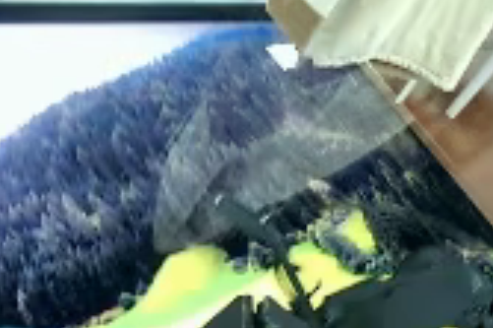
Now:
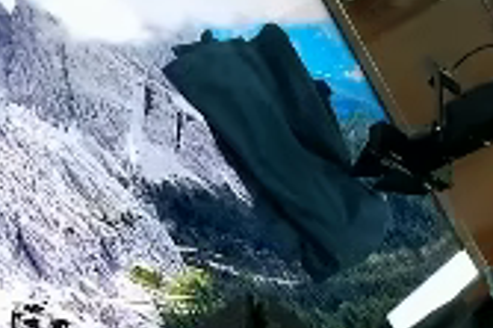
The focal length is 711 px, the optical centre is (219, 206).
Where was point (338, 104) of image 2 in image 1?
hidden
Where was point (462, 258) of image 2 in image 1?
out of view
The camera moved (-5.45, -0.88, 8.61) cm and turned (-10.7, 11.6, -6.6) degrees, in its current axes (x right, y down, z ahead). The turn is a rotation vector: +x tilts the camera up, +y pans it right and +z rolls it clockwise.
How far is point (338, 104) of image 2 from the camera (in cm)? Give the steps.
Same point in image 1: hidden, so can't triangulate
Estimated depth ≈ 96.2 cm
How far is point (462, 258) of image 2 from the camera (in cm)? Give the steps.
Same point in image 1: out of view, so can't triangulate
Estimated depth ≈ 99.4 cm
